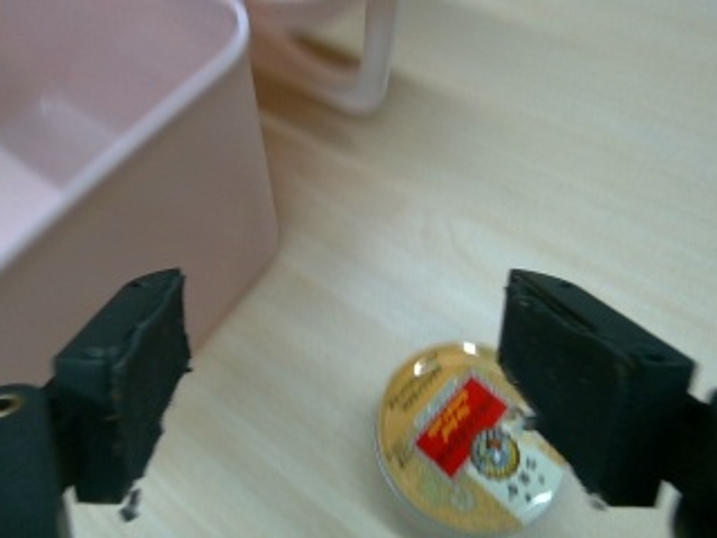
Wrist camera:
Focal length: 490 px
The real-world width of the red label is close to 0.6 in.
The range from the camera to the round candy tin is 7.0 in.
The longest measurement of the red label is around 1.4 in.
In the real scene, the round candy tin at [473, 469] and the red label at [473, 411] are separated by 0.8 in, point to point.
